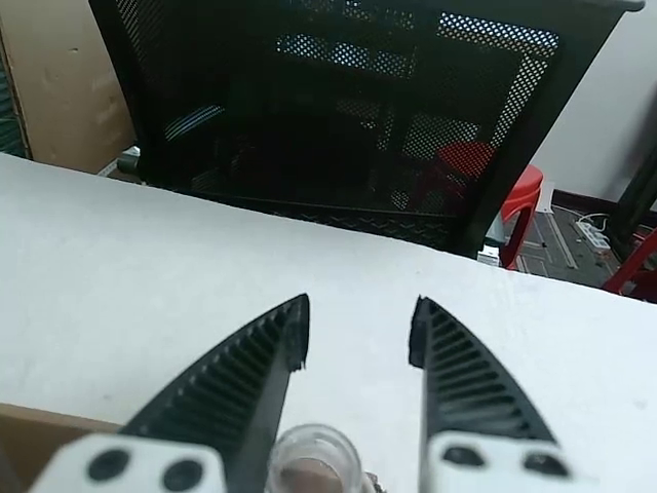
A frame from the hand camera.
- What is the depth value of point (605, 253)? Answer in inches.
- Close to 71.8 inches.
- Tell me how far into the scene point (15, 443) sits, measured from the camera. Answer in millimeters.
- 146 millimeters, roughly.
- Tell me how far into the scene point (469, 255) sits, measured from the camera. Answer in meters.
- Roughly 0.545 meters from the viewpoint.
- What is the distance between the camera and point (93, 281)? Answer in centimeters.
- Roughly 26.7 centimeters.
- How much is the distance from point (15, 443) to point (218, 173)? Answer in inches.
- Straight line: 16.7 inches.
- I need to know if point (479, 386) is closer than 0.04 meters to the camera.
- no
